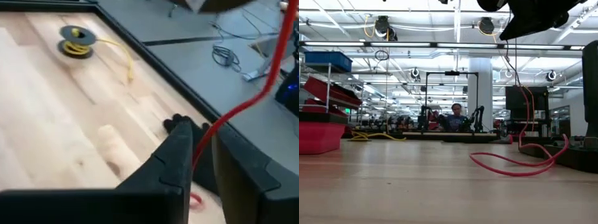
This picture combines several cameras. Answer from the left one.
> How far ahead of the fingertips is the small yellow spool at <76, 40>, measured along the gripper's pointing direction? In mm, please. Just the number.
392
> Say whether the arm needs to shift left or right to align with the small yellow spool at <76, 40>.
left
